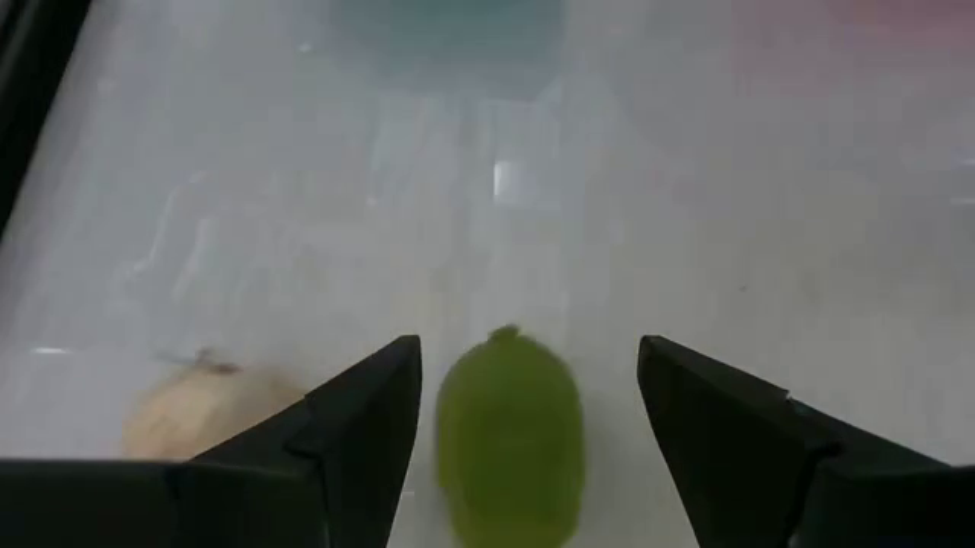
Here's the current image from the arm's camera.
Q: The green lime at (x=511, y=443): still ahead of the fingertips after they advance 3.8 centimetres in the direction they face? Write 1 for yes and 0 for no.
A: 0
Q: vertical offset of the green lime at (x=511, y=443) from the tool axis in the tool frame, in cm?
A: 4 centimetres down
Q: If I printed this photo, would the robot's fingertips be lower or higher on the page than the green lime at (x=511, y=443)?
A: higher
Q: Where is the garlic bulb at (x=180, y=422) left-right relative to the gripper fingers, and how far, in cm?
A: 8 centimetres to the left
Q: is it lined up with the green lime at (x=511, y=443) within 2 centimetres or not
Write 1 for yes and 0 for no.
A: 0
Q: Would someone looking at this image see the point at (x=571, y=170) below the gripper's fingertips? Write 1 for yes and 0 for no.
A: 0
